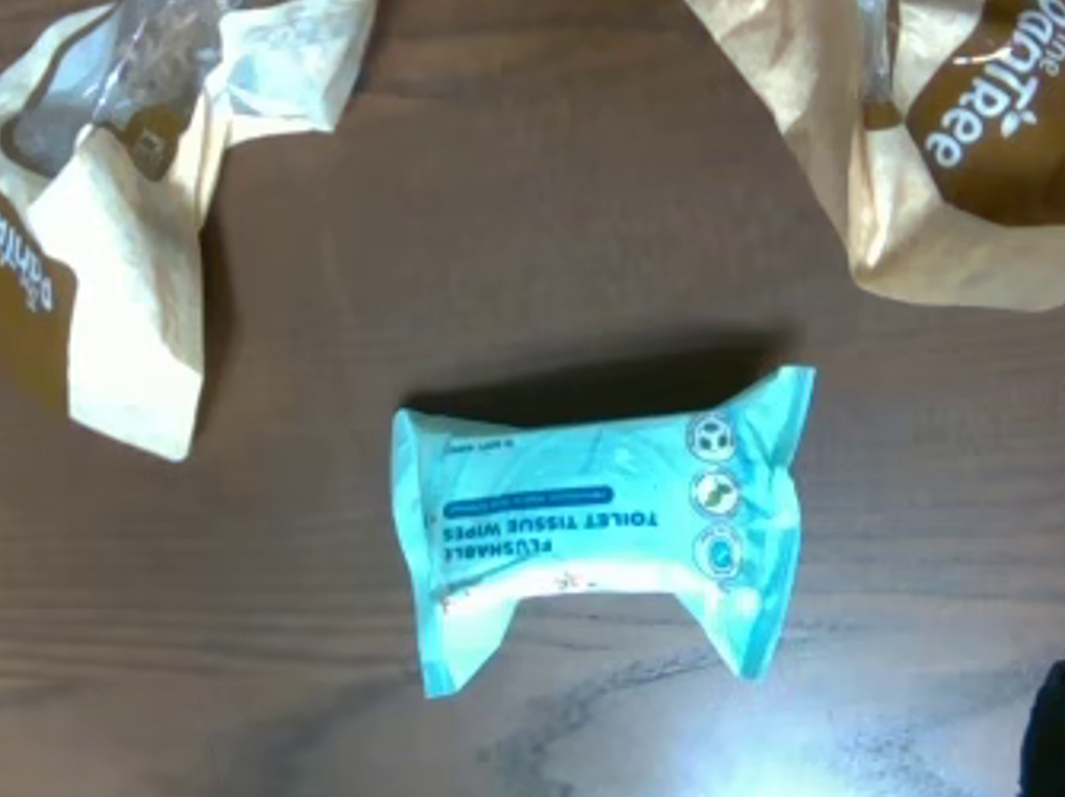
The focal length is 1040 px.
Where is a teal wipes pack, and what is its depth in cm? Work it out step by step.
Position in the image: (607, 508)
Opposite edges: (402, 545), (800, 521)
Size in pixels = sqrt((800 - 402)^2 + (545 - 521)^2) = 399 px
True size: about 11.4 cm
Depth = focal length * true size / size in pixels = 1040 * 11.4 / 399 = 29.7 cm
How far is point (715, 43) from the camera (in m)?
0.311
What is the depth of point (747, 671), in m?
0.271
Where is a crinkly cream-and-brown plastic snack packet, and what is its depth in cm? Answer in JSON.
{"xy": [967, 4], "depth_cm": 26.0}
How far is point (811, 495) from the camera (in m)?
0.307
